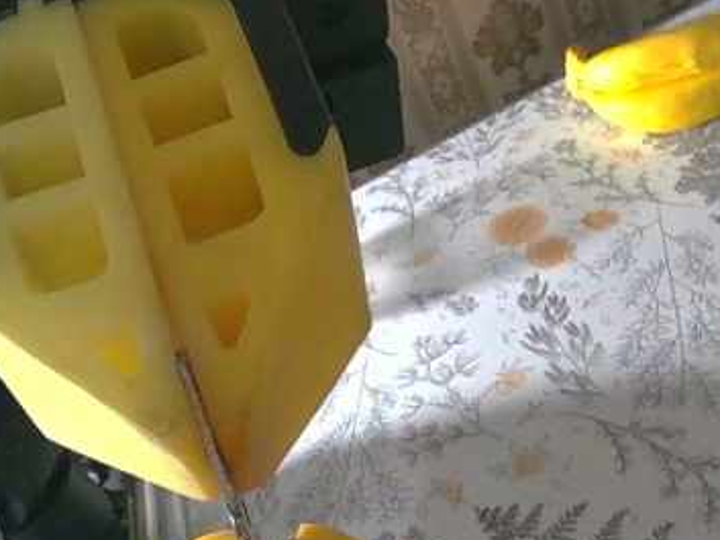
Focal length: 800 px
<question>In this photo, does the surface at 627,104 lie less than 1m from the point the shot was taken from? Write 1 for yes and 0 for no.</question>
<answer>1</answer>
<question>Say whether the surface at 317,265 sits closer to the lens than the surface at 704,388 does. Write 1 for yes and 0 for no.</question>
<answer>1</answer>
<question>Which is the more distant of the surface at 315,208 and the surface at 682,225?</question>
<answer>The surface at 682,225</answer>
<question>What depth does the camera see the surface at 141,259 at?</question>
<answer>0.087m</answer>
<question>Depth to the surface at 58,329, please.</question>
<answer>0.084m</answer>
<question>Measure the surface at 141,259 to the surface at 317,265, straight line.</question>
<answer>0.020m</answer>
